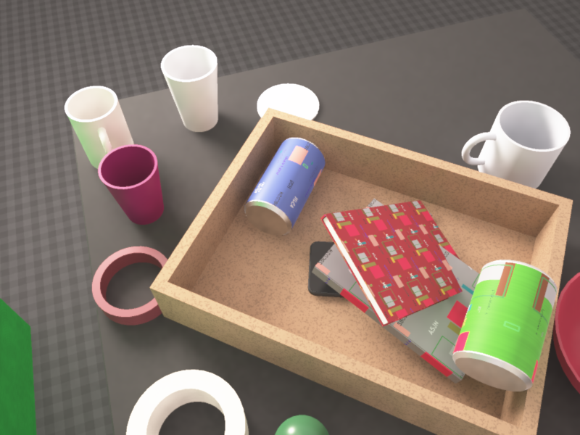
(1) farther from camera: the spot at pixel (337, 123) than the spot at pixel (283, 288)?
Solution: yes
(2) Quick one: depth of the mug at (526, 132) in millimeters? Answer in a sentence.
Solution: The picture puts the mug at (526, 132) at a depth of 732 millimeters.
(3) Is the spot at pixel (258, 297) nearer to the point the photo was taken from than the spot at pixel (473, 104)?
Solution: yes
